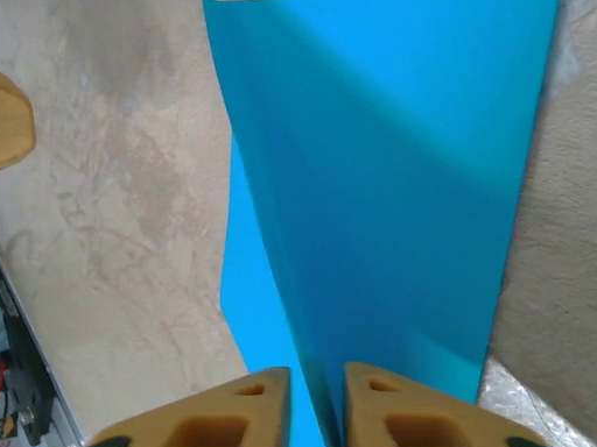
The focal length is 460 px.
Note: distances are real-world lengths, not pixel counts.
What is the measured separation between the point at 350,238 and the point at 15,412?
39.6 centimetres

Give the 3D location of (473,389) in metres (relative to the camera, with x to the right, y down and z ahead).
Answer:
(0.039, 0.037, 0.102)

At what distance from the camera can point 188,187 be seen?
0.179m

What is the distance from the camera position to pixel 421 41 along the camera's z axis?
98 mm

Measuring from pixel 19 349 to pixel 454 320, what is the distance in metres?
0.366

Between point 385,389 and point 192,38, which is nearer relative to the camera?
point 385,389

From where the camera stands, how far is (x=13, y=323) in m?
0.370

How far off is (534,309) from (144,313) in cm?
17.7

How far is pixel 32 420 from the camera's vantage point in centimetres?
35.1

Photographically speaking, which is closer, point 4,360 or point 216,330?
point 216,330

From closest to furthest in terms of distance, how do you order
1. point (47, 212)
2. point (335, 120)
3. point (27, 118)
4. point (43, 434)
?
point (335, 120), point (27, 118), point (47, 212), point (43, 434)

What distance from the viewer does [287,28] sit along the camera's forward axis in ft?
0.401

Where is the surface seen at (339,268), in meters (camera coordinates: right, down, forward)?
(0.011, 0.012, 0.120)

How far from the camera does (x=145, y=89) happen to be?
0.194 meters

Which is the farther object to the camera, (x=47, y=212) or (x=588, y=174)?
(x=47, y=212)

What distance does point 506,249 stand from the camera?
93 mm

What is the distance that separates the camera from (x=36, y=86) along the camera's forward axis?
0.288 metres

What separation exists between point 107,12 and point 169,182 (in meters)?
0.089

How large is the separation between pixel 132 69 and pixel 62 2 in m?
0.086

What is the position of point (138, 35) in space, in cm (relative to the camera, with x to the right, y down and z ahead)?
(-6.7, -7.9, 19.3)

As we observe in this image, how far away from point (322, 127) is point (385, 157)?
20 mm

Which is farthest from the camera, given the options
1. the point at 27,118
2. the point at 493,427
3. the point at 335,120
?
the point at 27,118

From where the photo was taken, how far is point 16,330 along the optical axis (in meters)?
0.366
